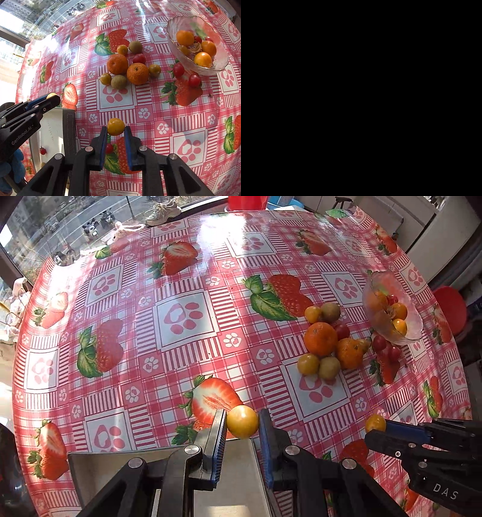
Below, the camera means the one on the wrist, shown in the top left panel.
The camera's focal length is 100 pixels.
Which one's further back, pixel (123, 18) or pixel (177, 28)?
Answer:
pixel (123, 18)
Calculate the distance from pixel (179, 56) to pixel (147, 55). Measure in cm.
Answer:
roughly 6.6 cm
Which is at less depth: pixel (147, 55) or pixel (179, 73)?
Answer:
pixel (179, 73)
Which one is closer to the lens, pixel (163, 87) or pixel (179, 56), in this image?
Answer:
pixel (179, 56)
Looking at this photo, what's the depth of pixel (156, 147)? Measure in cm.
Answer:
roughly 14.7 cm
